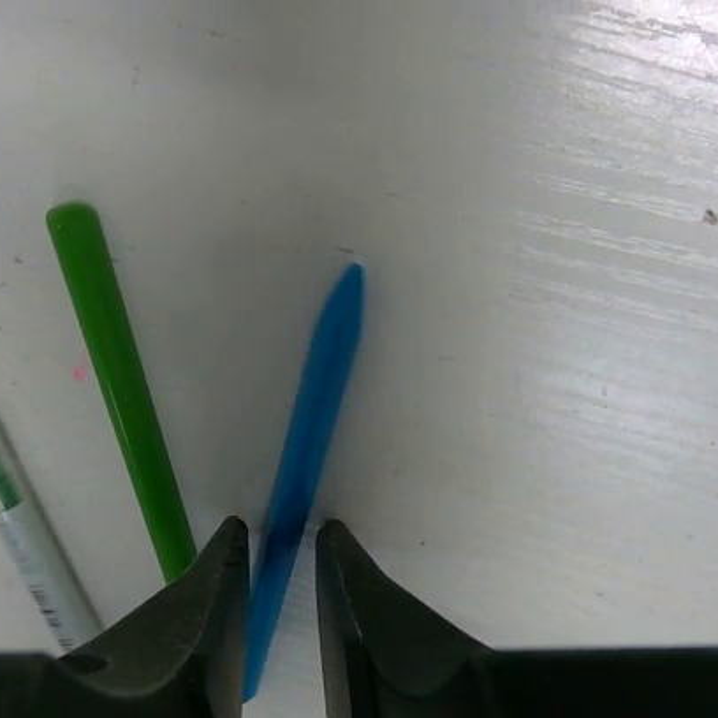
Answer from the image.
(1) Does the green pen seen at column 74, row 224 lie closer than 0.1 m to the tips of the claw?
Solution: Yes.
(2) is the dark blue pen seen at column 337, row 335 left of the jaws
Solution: No.
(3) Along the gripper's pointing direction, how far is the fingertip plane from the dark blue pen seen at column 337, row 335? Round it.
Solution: About 0.01 m.
